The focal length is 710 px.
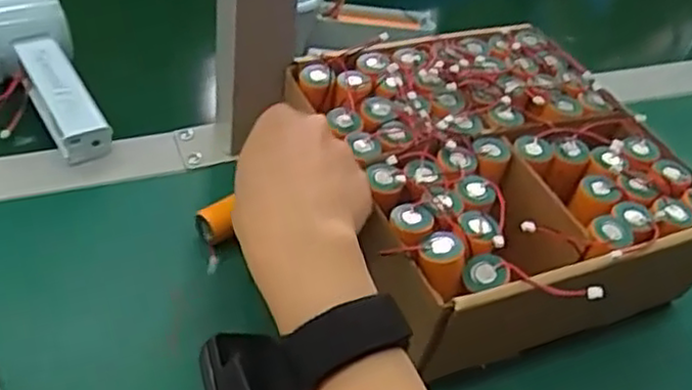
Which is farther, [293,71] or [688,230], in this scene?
[293,71]

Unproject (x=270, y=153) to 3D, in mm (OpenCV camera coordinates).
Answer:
(-36, -20, 339)

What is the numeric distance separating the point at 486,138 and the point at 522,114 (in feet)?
0.124

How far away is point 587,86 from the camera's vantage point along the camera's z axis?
46.3 centimetres

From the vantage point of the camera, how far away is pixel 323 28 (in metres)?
0.550

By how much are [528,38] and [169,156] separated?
0.830 feet

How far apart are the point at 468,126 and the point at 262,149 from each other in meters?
0.132

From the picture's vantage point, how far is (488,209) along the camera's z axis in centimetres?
37.2

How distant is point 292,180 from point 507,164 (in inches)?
5.39

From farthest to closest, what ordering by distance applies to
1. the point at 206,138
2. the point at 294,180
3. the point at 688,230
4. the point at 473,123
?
the point at 206,138
the point at 473,123
the point at 688,230
the point at 294,180

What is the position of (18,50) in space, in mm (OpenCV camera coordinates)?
(-223, -99, 472)

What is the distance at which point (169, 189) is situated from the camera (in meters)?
0.448

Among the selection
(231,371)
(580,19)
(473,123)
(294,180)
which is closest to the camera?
(231,371)

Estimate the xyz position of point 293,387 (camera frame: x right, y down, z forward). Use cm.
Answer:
(-2.0, 7.5, 27.4)

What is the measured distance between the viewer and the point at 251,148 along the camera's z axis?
345 millimetres

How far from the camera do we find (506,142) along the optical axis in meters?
0.414

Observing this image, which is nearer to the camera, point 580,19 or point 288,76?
point 288,76

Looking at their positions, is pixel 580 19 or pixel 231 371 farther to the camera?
pixel 580 19

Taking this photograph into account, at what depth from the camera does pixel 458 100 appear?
0.433 m

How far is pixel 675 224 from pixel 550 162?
0.231 ft

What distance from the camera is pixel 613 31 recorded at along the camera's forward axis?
1.414 m

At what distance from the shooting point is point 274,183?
32.7 centimetres

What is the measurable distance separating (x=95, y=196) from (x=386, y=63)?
200mm
